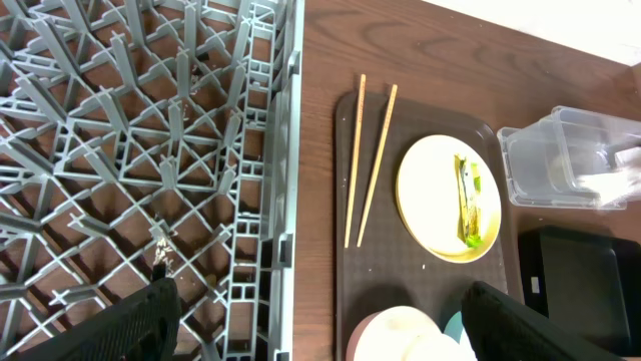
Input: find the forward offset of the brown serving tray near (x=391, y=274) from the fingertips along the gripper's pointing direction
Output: approx. 25.3 cm
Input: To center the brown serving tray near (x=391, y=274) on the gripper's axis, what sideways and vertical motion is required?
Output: right 8.8 cm; down 22.0 cm
